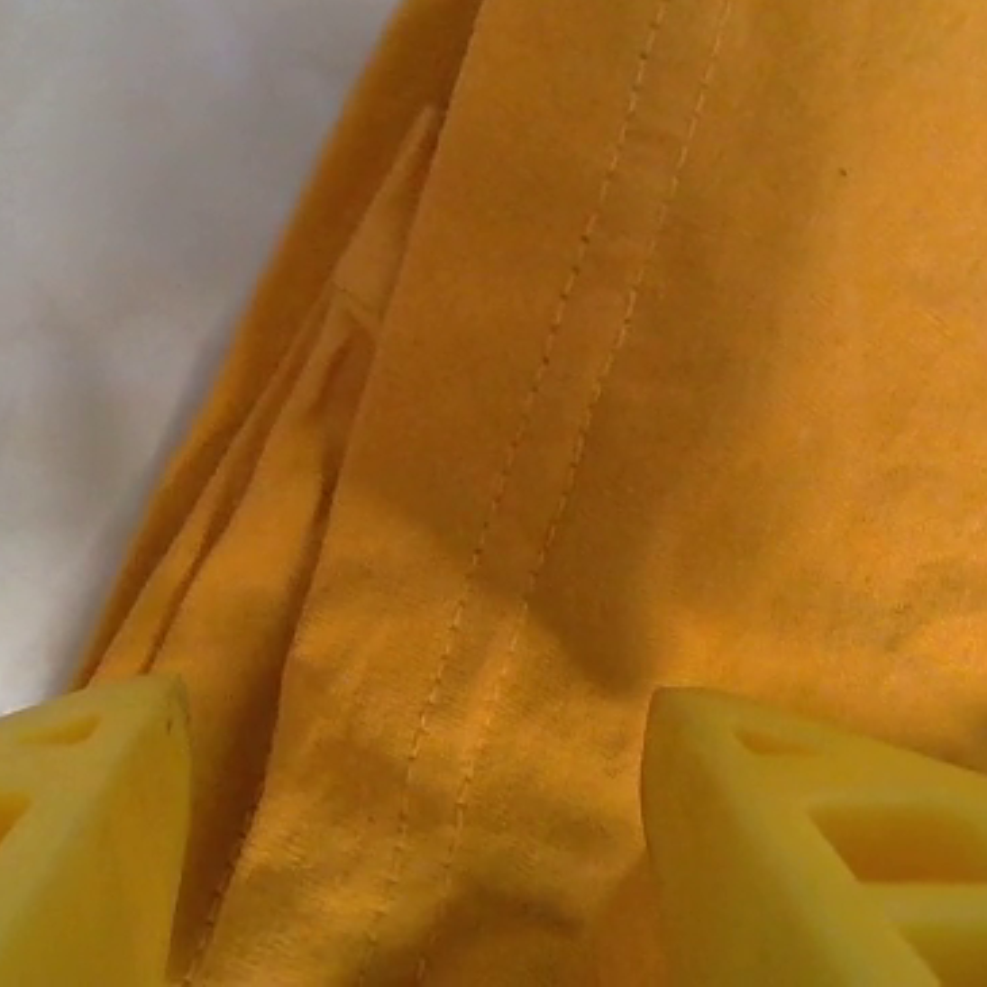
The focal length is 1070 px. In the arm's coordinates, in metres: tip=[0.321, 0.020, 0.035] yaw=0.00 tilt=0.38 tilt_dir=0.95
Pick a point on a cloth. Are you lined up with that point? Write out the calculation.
Cloth: at (774, 309)
Going straight down, the gripper lands at: (391, 671)
Gap right in the image ≈ 0.041 m
Gap up in the image ≈ 0.036 m
Image right, in the arm's axes = (cos(yaw), sin(yaw)) = (cos(0.00), sin(0.00)) = (1.000, 0.000)
Image up, in the arm's axes = (-sin(yaw), cos(yaw)) = (0.000, 1.000)
Move = gap right × image right + gap up × image up = 0.041 × (1.000, 0.000) + 0.036 × (0.000, 1.000) = (0.041, 0.036) m
Goal = tip + move = (0.321, 0.020) + (0.041, 0.036) = (0.362, 0.056) m
Length of the move = √(0.041² + 0.036²) = 0.055 m
Lined up (within 0.02 m)? 0.055 ≥ 0.02, so no
